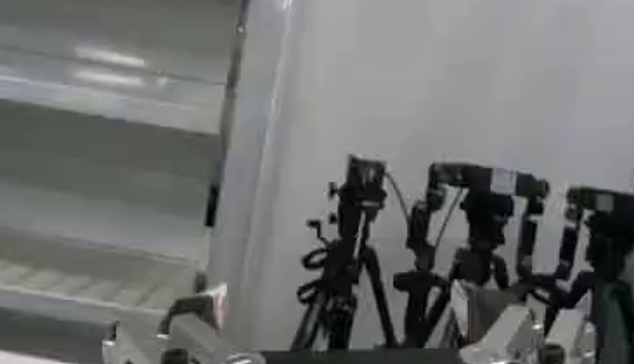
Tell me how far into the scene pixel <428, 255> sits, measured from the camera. 1.111 metres
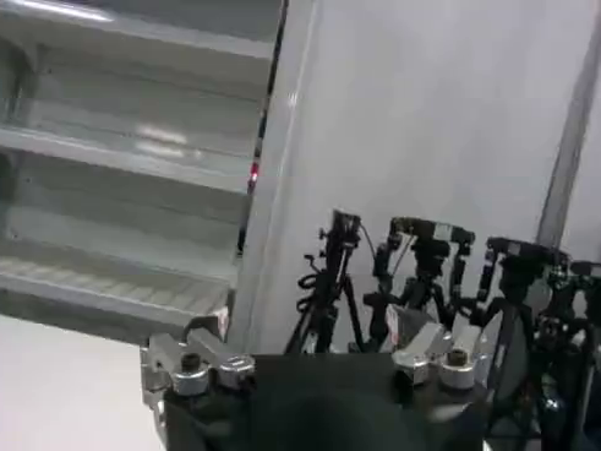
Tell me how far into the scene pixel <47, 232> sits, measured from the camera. 1.423 metres
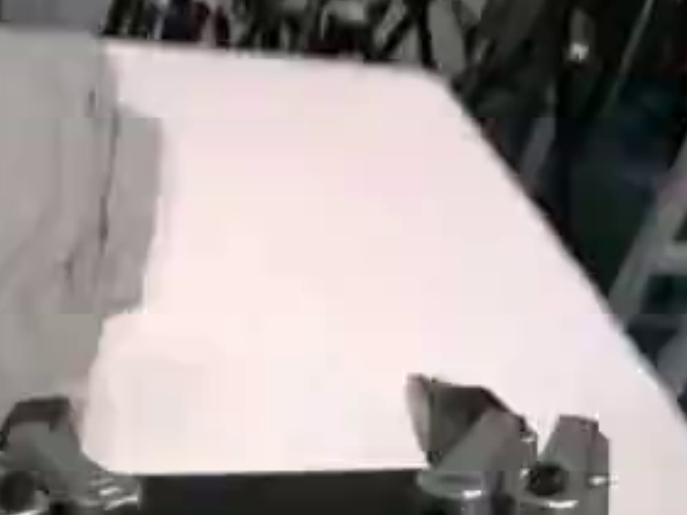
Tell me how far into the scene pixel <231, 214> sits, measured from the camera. 0.524 metres
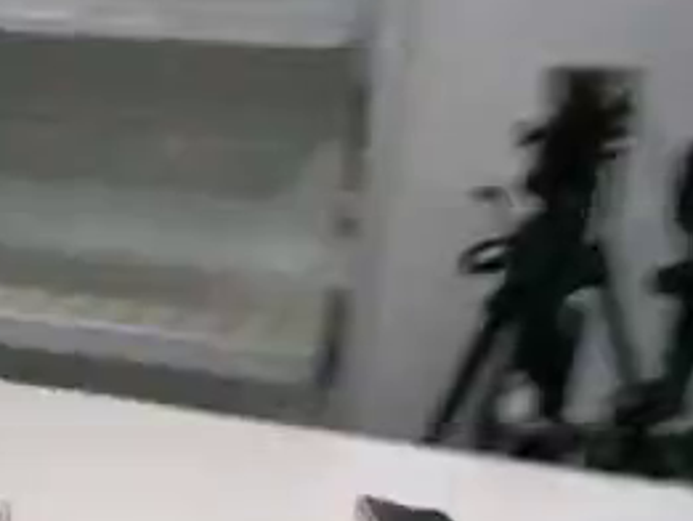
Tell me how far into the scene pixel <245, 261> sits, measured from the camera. 1.364 metres
